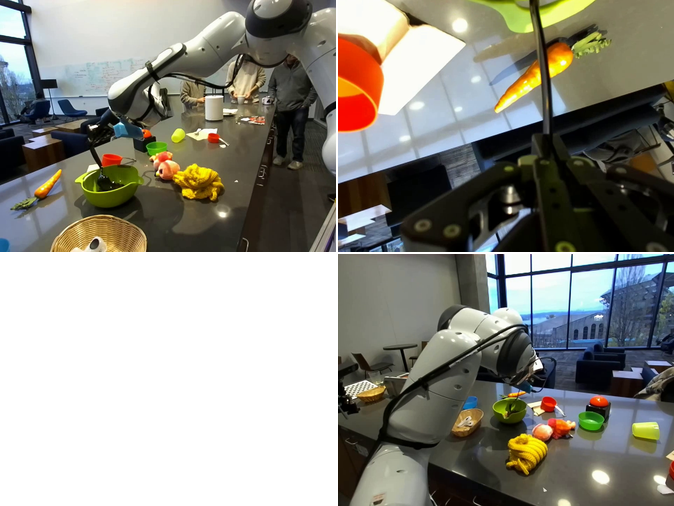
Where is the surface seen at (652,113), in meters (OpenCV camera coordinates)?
(1.252, -0.106, 2.211)

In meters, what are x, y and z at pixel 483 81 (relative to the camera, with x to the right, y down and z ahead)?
(-0.035, -0.069, 0.396)

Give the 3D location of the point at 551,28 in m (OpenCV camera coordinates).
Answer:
(0.062, -0.131, 0.348)

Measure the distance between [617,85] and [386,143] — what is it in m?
0.539

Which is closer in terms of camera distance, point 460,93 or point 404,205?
point 460,93

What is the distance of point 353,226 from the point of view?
8.347 feet

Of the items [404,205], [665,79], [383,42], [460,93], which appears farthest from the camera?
[404,205]

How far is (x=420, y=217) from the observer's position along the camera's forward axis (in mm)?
88

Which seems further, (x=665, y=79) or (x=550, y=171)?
(x=665, y=79)

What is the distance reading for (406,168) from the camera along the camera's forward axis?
2993 mm

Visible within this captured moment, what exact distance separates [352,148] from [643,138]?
4952 mm

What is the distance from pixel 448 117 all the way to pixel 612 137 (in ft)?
6.460

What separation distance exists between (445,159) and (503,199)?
3.260 meters

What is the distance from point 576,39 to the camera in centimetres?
39.3

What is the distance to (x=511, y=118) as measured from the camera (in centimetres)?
56.6

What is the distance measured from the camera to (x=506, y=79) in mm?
415

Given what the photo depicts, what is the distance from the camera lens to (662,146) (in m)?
4.371

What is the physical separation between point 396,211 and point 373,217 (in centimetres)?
23.7

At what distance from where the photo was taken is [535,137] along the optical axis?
0.538 ft

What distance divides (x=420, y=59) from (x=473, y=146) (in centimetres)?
182.4

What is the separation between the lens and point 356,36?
0.238m

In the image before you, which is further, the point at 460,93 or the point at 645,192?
the point at 460,93

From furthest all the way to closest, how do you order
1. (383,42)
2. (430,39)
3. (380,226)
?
(380,226)
(430,39)
(383,42)
